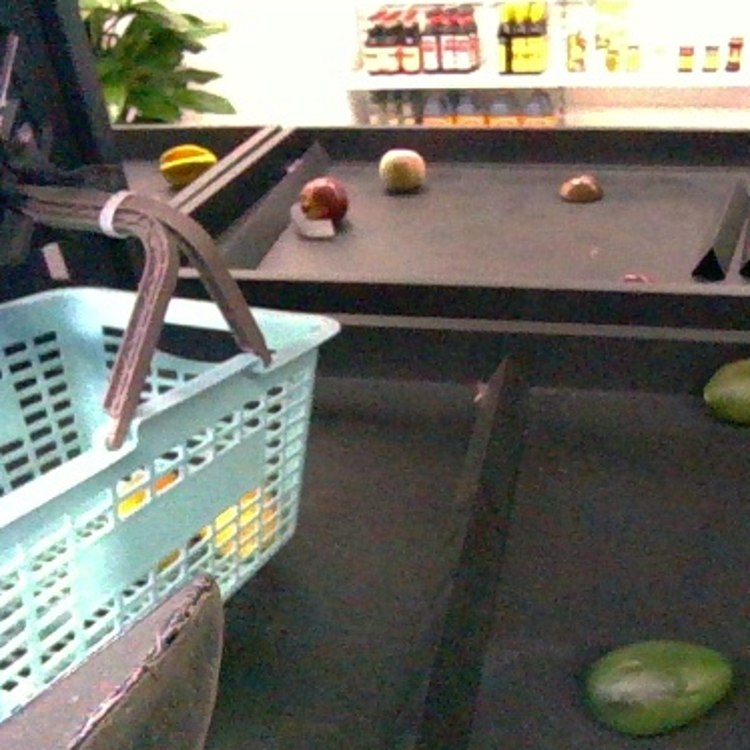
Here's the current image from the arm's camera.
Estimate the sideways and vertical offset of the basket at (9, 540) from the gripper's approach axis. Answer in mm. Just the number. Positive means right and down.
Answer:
[-226, 156]
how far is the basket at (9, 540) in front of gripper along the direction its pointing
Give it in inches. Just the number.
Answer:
8.3
